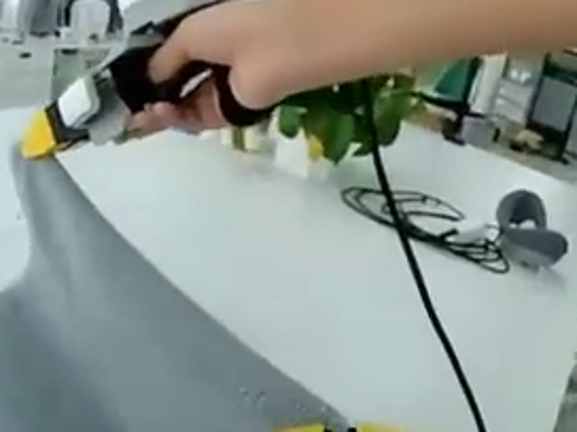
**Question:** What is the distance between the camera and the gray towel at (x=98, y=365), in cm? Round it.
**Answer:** 30

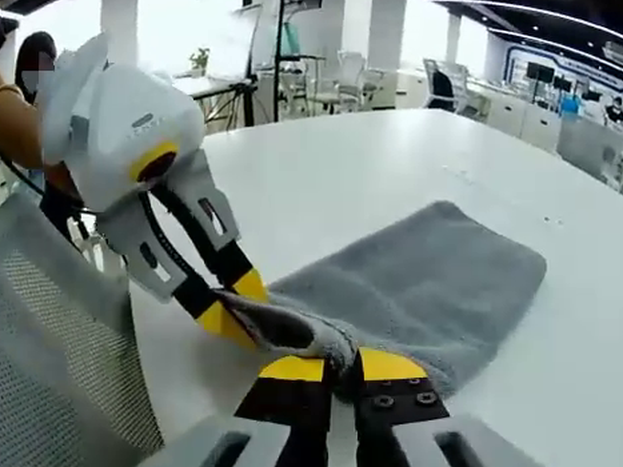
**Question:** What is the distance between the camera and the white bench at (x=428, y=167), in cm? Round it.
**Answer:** 51

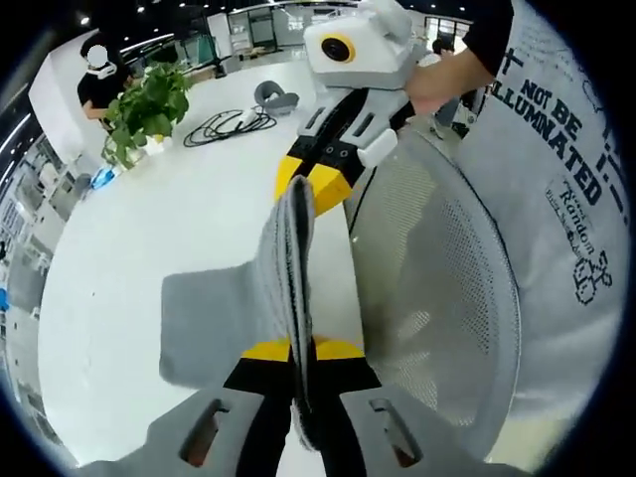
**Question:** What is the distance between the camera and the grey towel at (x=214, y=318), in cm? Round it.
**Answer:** 26

